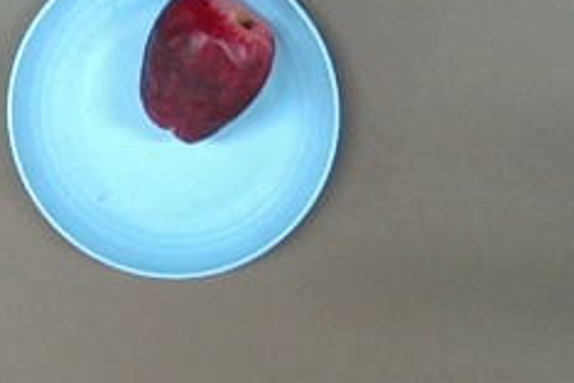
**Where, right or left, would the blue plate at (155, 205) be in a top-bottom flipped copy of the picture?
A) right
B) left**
B) left

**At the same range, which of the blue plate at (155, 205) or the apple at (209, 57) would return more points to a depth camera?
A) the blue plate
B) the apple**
A) the blue plate

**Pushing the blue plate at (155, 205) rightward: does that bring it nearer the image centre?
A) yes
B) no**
A) yes

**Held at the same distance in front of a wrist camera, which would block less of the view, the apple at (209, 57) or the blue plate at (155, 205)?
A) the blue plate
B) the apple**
B) the apple

